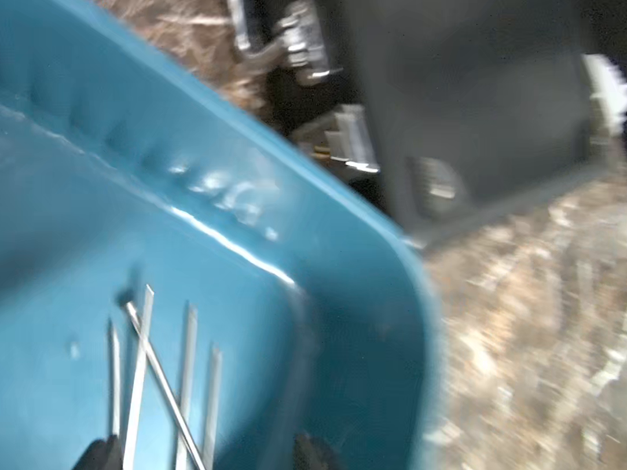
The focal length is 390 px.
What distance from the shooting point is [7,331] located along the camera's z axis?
0.387 feet

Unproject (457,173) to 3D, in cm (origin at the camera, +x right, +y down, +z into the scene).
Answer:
(5.9, -2.5, 19.5)

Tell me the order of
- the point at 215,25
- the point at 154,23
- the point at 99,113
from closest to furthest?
the point at 99,113 → the point at 154,23 → the point at 215,25

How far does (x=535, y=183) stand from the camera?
238 millimetres

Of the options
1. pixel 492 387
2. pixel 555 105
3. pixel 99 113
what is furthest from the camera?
pixel 492 387

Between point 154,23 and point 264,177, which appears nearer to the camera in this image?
point 264,177

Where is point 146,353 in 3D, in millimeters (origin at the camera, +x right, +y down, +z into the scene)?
(-69, 47, 151)

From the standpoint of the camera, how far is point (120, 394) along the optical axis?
142mm

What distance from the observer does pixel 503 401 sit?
1.032ft

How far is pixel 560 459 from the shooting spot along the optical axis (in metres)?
0.352

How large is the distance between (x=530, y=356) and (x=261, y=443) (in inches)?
9.35

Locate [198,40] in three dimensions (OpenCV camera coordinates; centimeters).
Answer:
(-5.6, -8.9, 18.3)

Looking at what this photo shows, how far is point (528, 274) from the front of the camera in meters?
0.352

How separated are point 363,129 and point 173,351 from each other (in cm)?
11.7

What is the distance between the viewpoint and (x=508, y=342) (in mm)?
326

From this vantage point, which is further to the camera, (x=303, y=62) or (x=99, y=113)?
(x=303, y=62)

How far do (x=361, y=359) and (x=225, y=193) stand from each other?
0.091 m

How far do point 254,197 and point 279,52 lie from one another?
0.067 m

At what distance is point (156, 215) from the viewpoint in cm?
15.9

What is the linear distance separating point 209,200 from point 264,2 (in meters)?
0.098

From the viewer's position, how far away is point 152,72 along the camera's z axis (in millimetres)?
102

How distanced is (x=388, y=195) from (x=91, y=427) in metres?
0.145

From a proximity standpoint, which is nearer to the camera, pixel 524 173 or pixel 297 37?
pixel 297 37
